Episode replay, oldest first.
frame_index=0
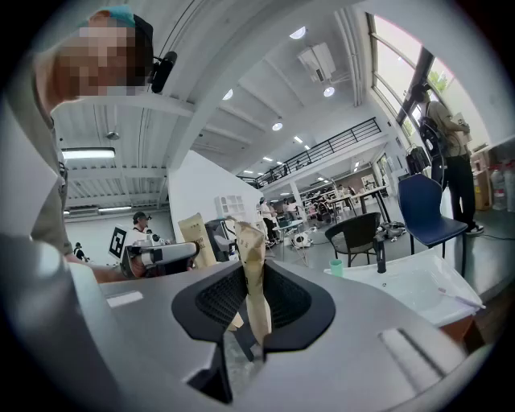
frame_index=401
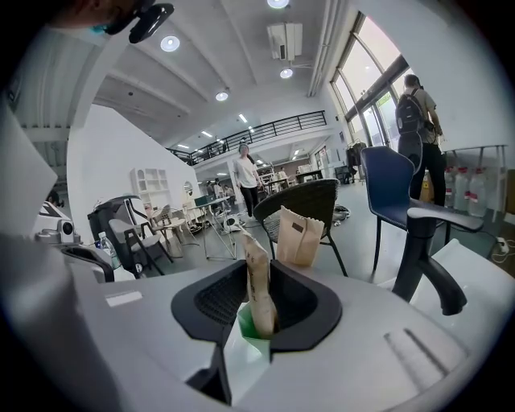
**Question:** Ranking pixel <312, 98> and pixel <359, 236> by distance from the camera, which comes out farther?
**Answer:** pixel <312, 98>

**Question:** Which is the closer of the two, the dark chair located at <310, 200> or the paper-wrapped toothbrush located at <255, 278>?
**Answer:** paper-wrapped toothbrush

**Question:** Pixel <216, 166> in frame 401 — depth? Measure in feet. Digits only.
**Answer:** 18

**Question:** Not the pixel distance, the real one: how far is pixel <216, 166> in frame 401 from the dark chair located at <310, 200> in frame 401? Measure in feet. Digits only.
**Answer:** 19

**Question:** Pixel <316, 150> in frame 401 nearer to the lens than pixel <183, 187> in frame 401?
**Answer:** No.

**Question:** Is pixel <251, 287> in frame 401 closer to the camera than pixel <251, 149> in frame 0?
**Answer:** Yes.

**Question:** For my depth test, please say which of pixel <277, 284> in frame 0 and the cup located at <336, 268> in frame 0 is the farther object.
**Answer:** cup located at <336, 268> in frame 0

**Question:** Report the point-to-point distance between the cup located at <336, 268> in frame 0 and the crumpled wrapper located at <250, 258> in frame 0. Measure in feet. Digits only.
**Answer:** 2

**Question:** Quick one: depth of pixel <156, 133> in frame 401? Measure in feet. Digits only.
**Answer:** 14

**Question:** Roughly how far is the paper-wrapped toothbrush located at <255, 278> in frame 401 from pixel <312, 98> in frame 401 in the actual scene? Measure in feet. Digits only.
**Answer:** 23

